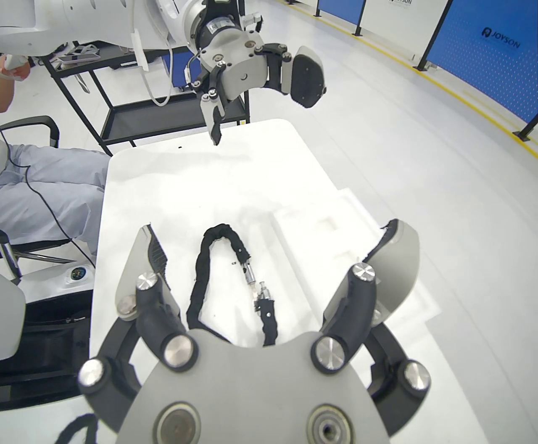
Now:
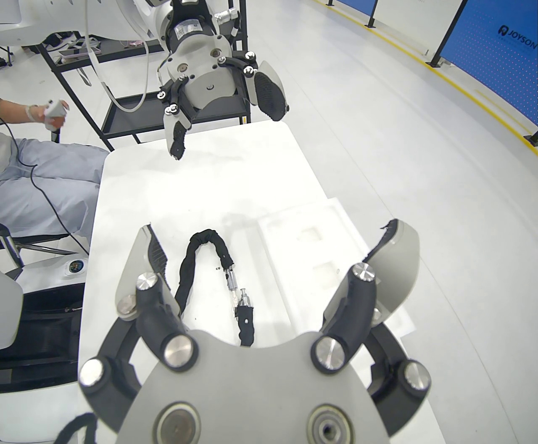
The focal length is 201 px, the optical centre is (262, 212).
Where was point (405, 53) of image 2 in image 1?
[392, 58]
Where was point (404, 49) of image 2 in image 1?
[391, 55]
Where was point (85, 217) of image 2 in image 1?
[87, 221]
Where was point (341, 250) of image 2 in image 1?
[358, 238]
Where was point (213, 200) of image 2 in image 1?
[224, 196]
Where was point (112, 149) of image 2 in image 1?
[111, 155]
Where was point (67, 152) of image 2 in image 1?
[66, 157]
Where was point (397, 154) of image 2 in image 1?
[392, 154]
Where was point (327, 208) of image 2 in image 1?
[340, 198]
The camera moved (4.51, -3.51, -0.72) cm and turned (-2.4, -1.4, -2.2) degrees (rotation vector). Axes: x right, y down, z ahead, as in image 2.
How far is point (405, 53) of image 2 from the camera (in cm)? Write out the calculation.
Match in image 1: (392, 58)
Lens distortion: too large to triangulate
Depth by eye ≈ 256.5 cm
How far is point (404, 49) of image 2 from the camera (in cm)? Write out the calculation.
Match in image 1: (391, 55)
Lens distortion: too large to triangulate
Depth by eye ≈ 259.8 cm
